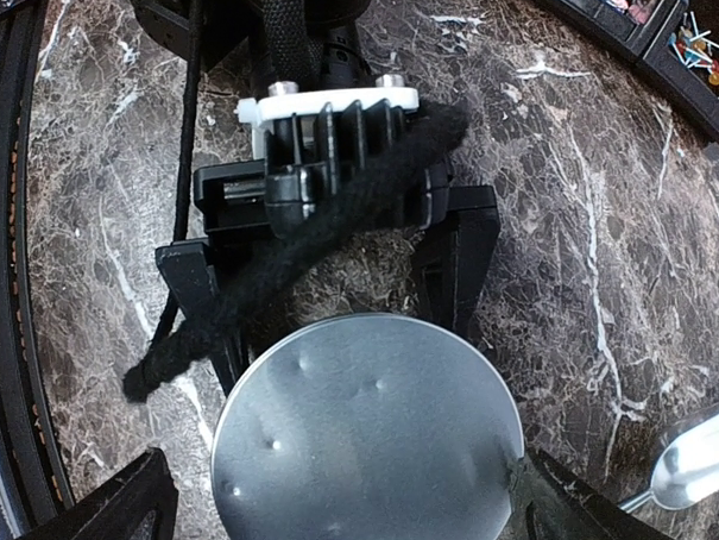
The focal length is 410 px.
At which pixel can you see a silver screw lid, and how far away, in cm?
[365,437], 9.9 cm

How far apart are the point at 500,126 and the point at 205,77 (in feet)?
0.621

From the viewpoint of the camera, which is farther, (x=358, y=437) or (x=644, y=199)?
(x=644, y=199)

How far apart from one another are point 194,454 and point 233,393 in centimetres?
12.1

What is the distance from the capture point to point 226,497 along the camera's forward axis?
0.301ft

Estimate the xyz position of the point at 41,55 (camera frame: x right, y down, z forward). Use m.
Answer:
(-0.250, -0.171, 0.222)

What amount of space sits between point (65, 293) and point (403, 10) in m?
0.289

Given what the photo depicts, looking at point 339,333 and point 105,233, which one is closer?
point 339,333

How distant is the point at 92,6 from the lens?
23.3 centimetres

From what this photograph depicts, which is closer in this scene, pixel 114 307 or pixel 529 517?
pixel 529 517

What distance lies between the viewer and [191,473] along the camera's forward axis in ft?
0.600

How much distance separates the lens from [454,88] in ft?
0.781

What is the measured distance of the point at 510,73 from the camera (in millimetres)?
246

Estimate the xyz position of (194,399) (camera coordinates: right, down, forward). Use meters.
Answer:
(-0.085, 0.067, 0.191)

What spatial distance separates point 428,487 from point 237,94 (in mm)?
228

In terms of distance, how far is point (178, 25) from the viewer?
0.160 metres

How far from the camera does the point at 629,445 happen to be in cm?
20.5

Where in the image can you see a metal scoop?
(692, 460)

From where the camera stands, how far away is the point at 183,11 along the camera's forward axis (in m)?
0.155
